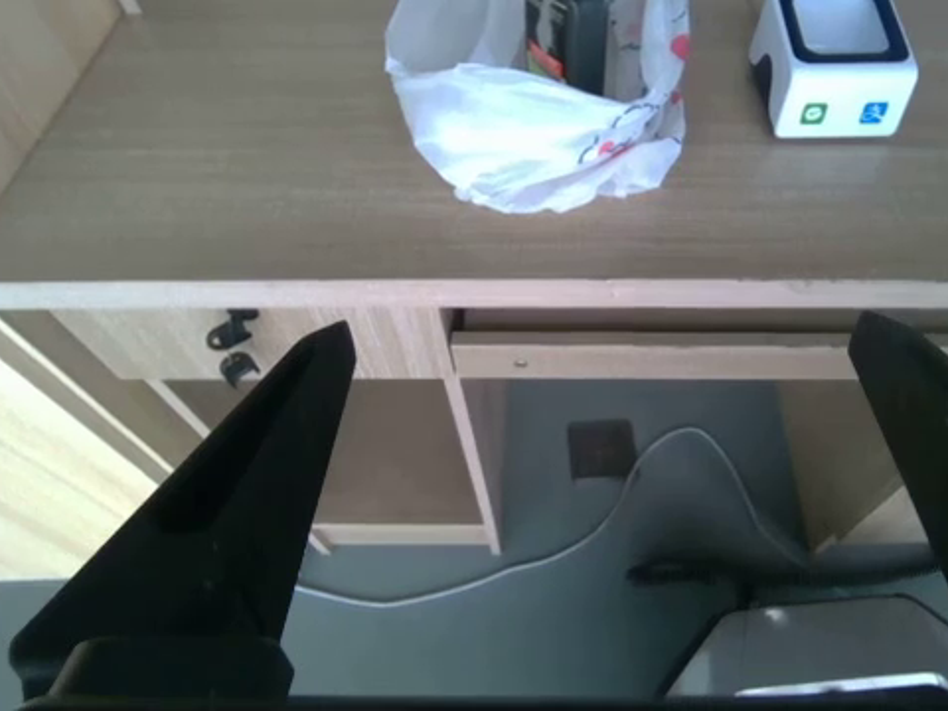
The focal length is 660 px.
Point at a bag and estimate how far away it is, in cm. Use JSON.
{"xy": [536, 147], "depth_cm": 41.5}
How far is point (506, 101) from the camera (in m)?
0.402
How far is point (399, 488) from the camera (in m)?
0.976
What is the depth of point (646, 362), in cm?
53.7
